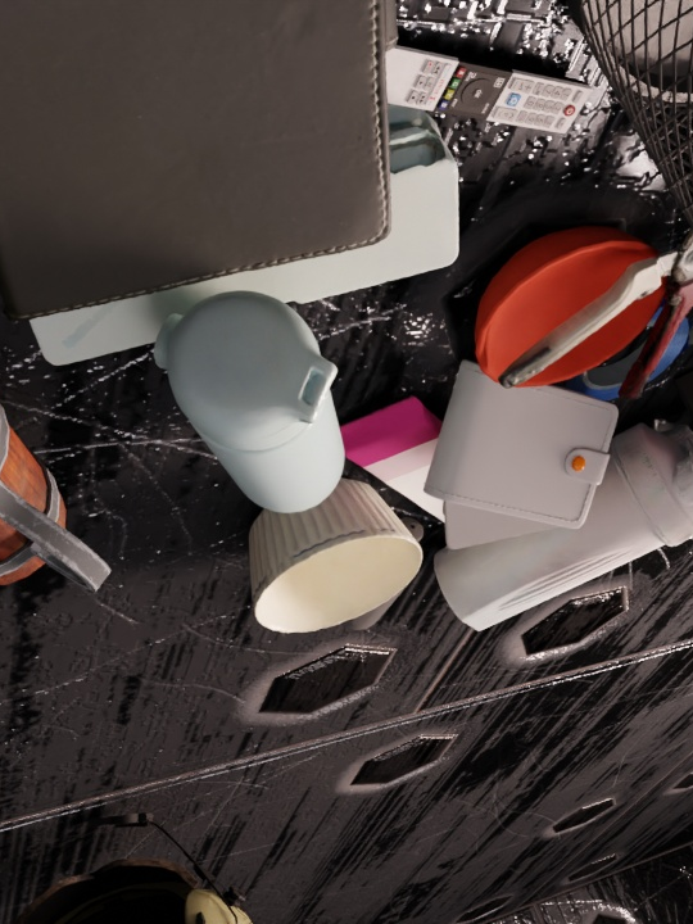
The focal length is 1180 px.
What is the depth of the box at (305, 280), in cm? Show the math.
Edges: (52, 364), (441, 137)
Real size across the line of sight ≈ 20.2 cm
Size in pixels = √((441 − 52)² + (364 − 137)²) = 450 px
Depth = focal length × real size ÷ size in pixels = 1180 × 20.2 ÷ 450 = 53.0 cm
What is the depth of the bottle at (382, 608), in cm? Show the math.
Edges: (420, 524), (361, 631)
Real size across the line of sight ≈ 9.0 cm
Size in pixels = √((420 − 361)² + (631 − 524)²) = 122 px
Depth = focal length × real size ÷ size in pixels = 1180 × 9.0 ÷ 122 = 87.0 cm
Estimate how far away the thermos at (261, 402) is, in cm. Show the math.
Edges: (198, 302), (328, 496)
Real size across the line of sight ≈ 11.5 cm
Size in pixels = √((328 − 198)² + (496 − 302)²) = 234 px
Depth = focal length × real size ÷ size in pixels = 1180 × 11.5 ÷ 234 = 58.0 cm
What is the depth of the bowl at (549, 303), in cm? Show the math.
Edges: (478, 306), (659, 306)
Real size across the line of sight ≈ 10.5 cm
Size in pixels = 659 − 478 = 181 px
Depth = focal length × real size ÷ size in pixels = 1180 × 10.5 ÷ 181 = 68.5 cm
